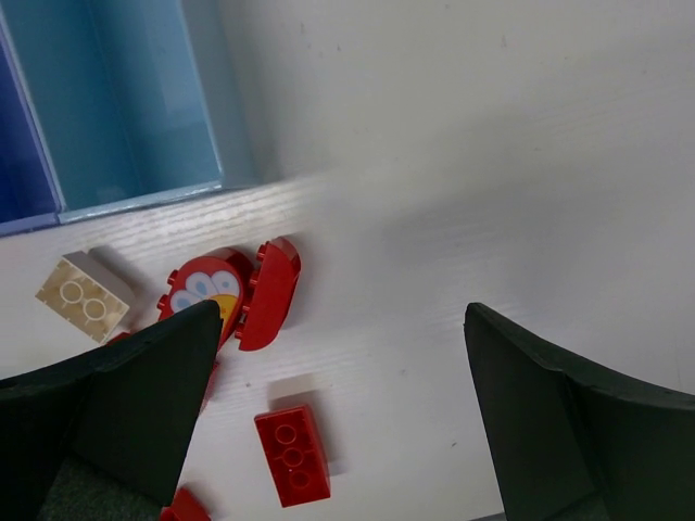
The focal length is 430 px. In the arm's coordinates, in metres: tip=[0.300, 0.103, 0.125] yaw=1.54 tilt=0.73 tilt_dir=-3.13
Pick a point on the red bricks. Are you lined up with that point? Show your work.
Red bricks: pixel (291, 456)
Where the gripper would land if it went straight down: (355, 262)
Gap right in the image ≈ -0.038 m
Gap up in the image ≈ -0.119 m
Image right, in the arm's axes = (cos(yaw), sin(yaw)) = (cos(1.54), sin(1.54)) = (0.031, 1.000)
Image up, in the arm's axes = (-sin(yaw), cos(yaw)) = (-1.000, 0.031)
Move = gap right * image right + gap up * image up = -0.038 * (0.031, 1.000) + (-0.119) * (-1.000, 0.031) = (0.118, -0.042) m
Target = tip + move = (0.300, 0.103) + (0.118, -0.042) = (0.418, 0.061) m
Length of the move = sqrt(0.118^2 + (-0.042)^2) = 0.125 m
Lined up (within 0.02 m)? 0.125 >= 0.02, so no
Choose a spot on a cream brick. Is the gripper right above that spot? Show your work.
Cream brick: pixel (85, 295)
Where the gripper would land if it went straight down: (355, 262)
Gap right in the image ≈ -0.154 m
Gap up in the image ≈ -0.017 m
Image right, in the arm's axes = (cos(yaw), sin(yaw)) = (cos(1.54), sin(1.54)) = (0.031, 1.000)
Image up, in the arm's axes = (-sin(yaw), cos(yaw)) = (-1.000, 0.031)
Move = gap right * image right + gap up * image up = -0.154 * (0.031, 1.000) + (-0.017) * (-1.000, 0.031) = (0.012, -0.155) m
Target = tip + move = (0.300, 0.103) + (0.012, -0.155) = (0.312, -0.052) m
Length of the move = sqrt(0.012^2 + (-0.155)^2) = 0.155 m
Lined up (within 0.02 m)? 0.155 >= 0.02, so no
